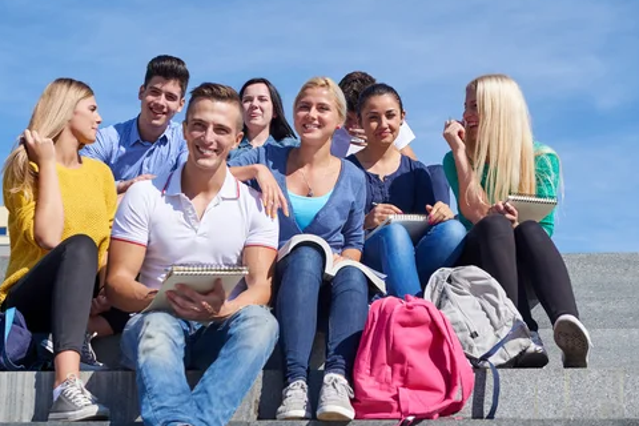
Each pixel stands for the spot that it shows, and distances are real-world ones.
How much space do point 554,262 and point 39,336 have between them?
191cm

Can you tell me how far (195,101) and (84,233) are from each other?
660 millimetres

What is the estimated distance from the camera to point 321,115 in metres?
3.98

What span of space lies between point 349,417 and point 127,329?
0.80 metres

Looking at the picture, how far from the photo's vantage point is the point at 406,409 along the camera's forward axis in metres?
2.86

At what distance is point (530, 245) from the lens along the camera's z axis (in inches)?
144

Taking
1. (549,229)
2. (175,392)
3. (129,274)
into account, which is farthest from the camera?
(549,229)

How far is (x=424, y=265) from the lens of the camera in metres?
3.90

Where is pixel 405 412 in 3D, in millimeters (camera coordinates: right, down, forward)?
(252, 584, 2851)

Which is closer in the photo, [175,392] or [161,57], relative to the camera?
[175,392]

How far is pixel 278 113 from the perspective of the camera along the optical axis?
544 cm

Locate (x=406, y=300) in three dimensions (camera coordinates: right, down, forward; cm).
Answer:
(28, 28, 315)

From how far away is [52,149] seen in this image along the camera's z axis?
3.65 meters

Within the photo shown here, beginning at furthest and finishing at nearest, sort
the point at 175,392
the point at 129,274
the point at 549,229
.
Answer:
1. the point at 549,229
2. the point at 129,274
3. the point at 175,392

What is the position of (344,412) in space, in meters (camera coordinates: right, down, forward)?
(0.07, 0.58, 2.83)

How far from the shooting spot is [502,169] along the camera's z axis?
412cm

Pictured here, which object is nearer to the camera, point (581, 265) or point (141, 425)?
point (141, 425)

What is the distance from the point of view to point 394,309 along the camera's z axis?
309 cm

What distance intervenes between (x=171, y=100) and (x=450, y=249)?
1.84m

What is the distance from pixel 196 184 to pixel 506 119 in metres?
1.48

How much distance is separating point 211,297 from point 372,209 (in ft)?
4.67

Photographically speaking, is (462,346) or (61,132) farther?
(61,132)

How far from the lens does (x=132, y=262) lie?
3.36 m
